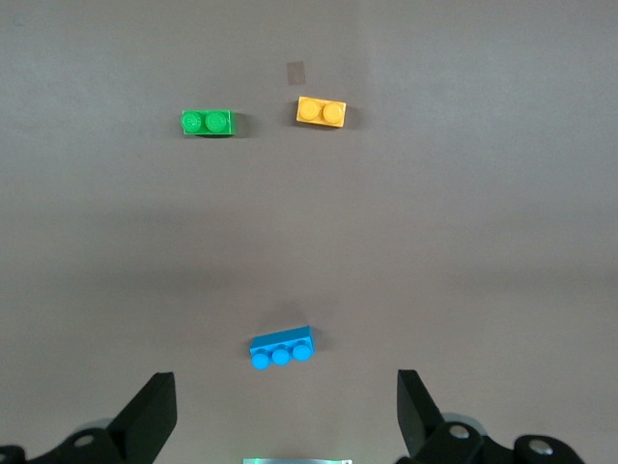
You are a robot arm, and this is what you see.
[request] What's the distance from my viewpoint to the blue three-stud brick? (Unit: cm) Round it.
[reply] 56 centimeters.
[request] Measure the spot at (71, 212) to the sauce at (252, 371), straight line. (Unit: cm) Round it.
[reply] The camera can't see the sauce from here.
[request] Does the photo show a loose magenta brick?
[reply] No.
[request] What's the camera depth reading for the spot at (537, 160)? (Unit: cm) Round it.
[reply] 54 centimeters.
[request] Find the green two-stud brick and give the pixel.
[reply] (208, 123)
